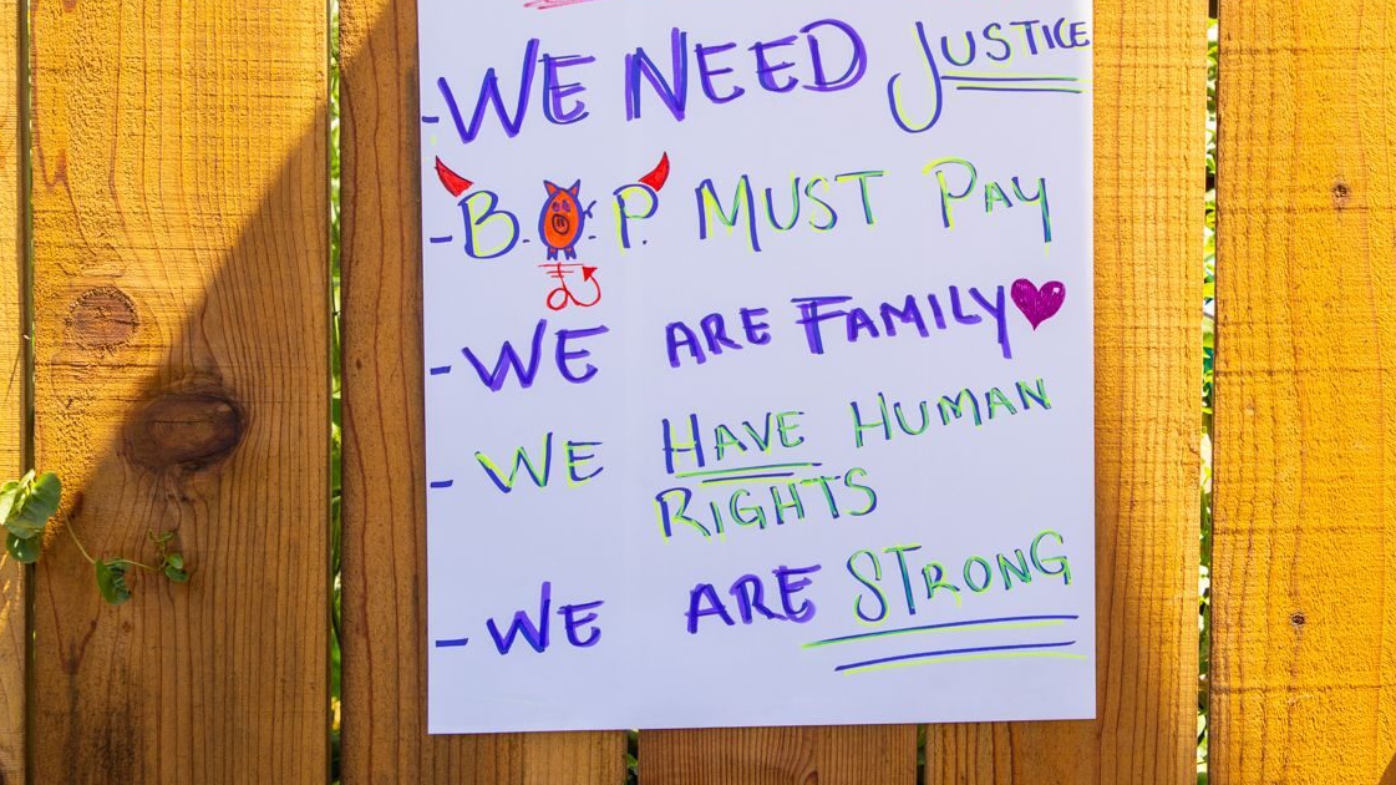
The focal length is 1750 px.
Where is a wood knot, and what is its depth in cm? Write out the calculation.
Position in the image: (184, 429)
Opposite edges: (123, 446), (243, 414)
Apparent span = √((243 - 123)² + (446 - 414)²) = 124 px
Physical span ≈ 6.3 cm
Distance from the camera = focal length · physical span / apparent span = 1750 · 6.3 / 124 = 88.9 cm
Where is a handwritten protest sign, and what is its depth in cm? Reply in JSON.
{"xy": [757, 275], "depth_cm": 90.3}
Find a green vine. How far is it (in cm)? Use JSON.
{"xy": [40, 512], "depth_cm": 88.1}
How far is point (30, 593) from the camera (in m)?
0.902
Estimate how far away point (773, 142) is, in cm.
90.0
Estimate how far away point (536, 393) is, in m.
0.898
